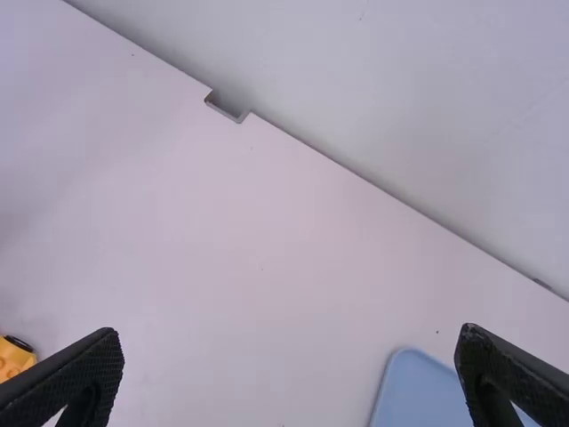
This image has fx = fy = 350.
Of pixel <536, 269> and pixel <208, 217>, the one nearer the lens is pixel <208, 217>.
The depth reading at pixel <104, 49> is 0.499 m.
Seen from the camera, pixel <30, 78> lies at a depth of 0.447 m.
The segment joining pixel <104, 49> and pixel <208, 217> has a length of 0.300 m.
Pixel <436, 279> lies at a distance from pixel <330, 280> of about 0.163 m.
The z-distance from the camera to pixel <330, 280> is 0.447 m.
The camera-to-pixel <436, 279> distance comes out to 0.493 m.
